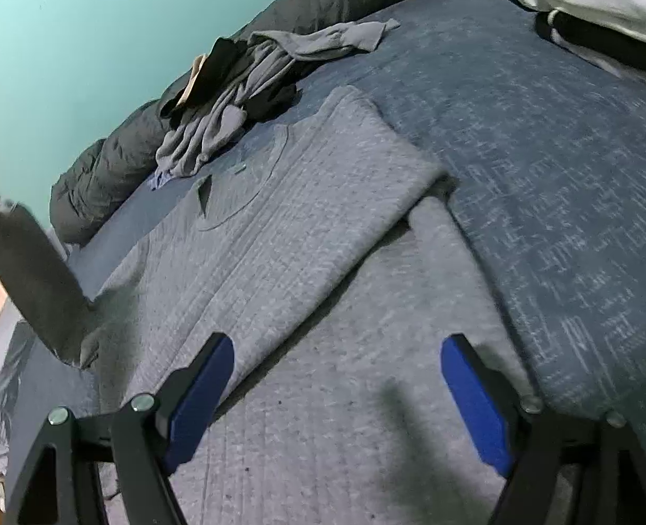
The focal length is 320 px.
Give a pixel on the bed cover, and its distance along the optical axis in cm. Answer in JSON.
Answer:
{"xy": [602, 187], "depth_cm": 14.5}

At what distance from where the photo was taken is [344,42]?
52.1 cm

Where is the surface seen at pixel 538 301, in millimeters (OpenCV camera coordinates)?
(115, 22, 144)

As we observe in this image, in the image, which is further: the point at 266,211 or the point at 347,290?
the point at 266,211

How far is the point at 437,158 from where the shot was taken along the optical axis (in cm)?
25.4

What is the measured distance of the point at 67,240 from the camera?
94.2 cm

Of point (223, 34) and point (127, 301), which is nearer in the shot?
point (127, 301)

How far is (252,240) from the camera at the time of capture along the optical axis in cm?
31.4

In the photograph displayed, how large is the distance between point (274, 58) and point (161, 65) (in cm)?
70.8

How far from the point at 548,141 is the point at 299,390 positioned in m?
0.255

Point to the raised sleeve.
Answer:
(31, 276)

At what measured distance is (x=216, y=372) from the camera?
3.91 inches

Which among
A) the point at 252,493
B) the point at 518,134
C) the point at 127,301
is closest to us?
the point at 252,493

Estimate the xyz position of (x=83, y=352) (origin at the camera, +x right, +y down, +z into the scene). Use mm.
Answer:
(-369, 140, 382)

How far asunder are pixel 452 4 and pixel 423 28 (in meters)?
0.122

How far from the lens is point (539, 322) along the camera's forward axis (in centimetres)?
13.8

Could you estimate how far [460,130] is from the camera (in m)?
0.255

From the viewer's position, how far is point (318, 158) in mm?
318

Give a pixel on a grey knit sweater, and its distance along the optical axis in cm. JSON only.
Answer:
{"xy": [296, 229], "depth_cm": 28.1}

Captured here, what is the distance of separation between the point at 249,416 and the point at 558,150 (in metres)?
0.294
